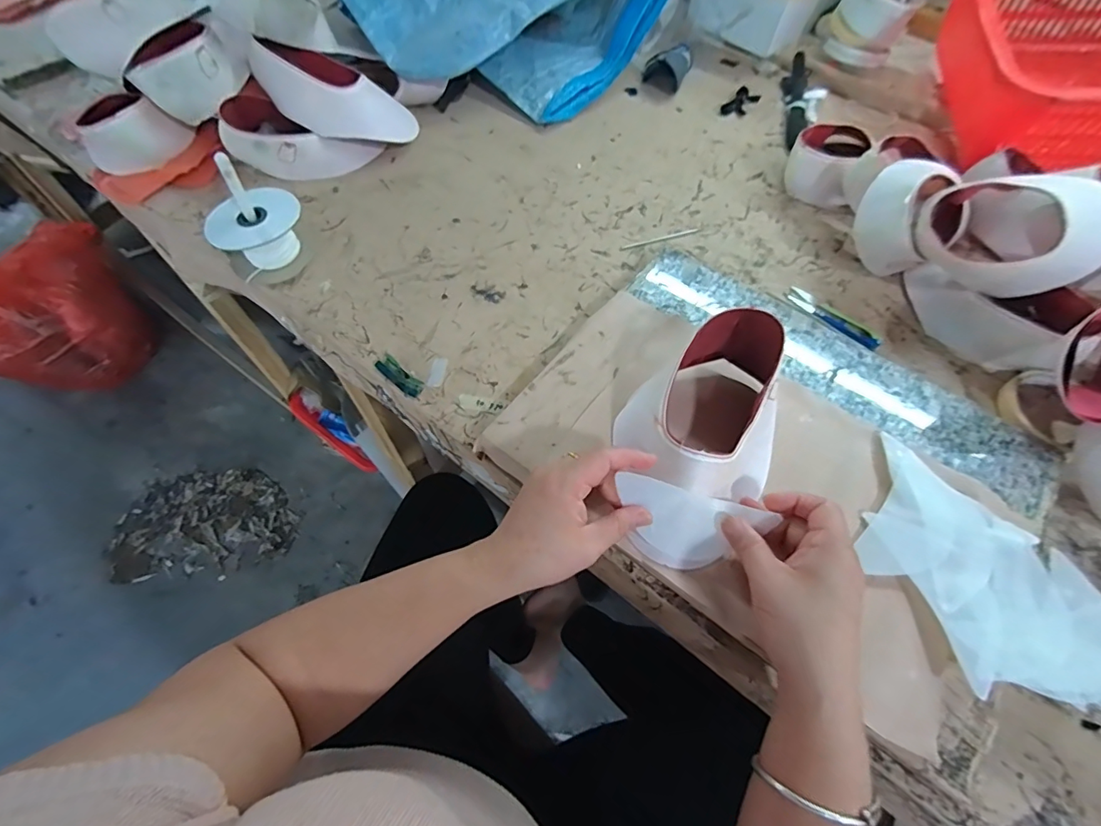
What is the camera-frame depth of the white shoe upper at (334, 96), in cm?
58.4
